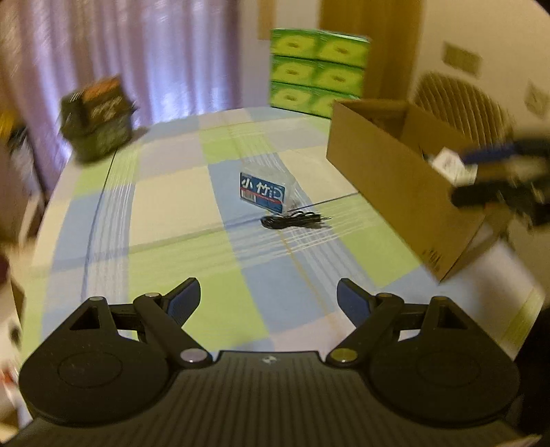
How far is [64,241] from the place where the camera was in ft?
1.071

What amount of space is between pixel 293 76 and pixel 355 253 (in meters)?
0.544

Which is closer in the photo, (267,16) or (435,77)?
(435,77)

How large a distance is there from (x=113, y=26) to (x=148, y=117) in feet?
2.075

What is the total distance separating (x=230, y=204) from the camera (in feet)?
1.326

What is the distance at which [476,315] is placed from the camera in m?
0.249

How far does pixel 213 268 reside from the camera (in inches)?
12.42

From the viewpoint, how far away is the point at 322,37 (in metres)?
0.534

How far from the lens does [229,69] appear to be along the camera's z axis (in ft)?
4.416

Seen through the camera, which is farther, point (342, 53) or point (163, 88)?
point (163, 88)

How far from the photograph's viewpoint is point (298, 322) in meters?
0.263

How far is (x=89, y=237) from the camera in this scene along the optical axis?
13.29 inches

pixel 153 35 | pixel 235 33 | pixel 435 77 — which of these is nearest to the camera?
pixel 435 77

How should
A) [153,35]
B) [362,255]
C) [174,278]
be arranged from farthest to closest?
[153,35]
[362,255]
[174,278]

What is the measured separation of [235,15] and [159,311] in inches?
62.62

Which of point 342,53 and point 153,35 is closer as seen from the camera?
point 342,53

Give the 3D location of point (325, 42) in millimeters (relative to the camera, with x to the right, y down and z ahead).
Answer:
(143, -458, 541)

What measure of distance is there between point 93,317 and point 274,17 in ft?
3.760

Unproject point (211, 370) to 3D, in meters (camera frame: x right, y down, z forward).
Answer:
(-0.015, 0.038, 0.055)

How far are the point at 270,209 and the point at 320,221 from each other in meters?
0.079

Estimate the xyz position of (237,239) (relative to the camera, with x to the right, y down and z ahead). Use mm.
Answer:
(-45, 28, 352)

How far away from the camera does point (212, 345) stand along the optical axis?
0.241 meters

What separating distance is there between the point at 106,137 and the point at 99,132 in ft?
0.087
